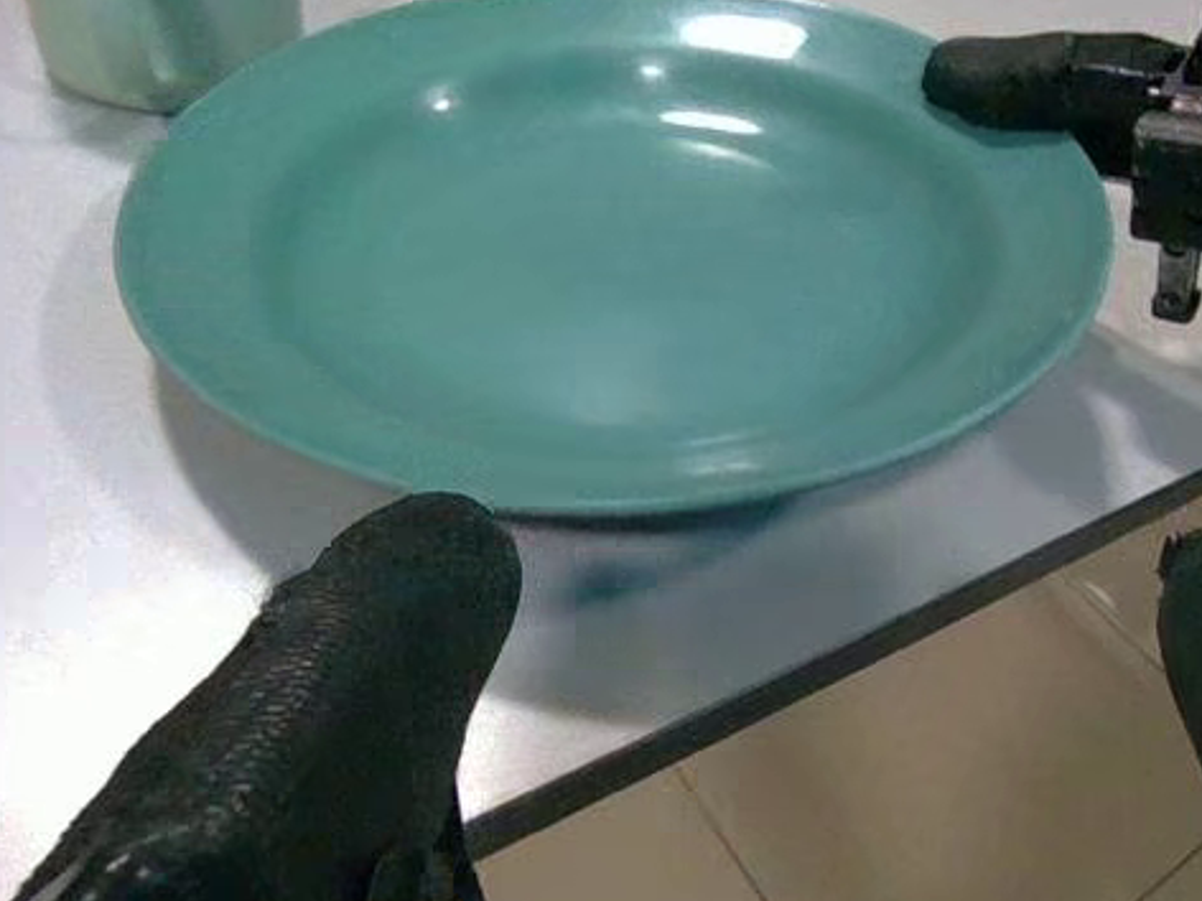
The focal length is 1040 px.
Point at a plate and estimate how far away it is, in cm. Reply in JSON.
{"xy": [553, 248], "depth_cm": 26.5}
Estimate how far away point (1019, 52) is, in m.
0.270
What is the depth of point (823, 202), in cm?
28.7
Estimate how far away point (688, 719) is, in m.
0.196
